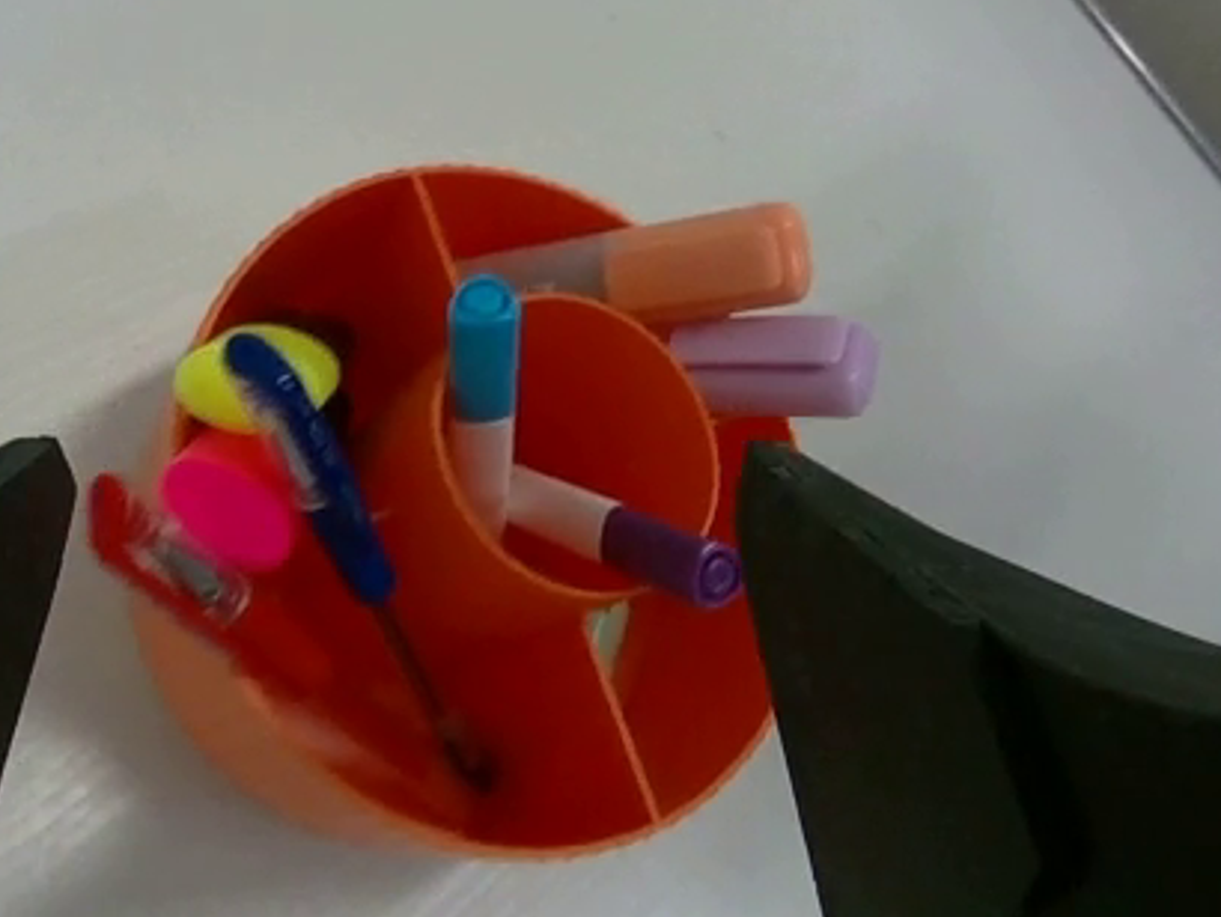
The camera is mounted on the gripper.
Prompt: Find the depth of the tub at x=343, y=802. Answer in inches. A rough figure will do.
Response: 8 in

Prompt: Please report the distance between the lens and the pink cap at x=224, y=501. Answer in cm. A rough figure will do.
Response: 20 cm

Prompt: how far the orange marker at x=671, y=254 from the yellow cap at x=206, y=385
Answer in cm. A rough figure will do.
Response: 11 cm

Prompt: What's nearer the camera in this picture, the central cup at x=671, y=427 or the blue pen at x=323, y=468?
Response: the blue pen

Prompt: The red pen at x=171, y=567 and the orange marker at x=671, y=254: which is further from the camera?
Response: the orange marker

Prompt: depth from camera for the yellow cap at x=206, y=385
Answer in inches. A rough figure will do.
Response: 8 in

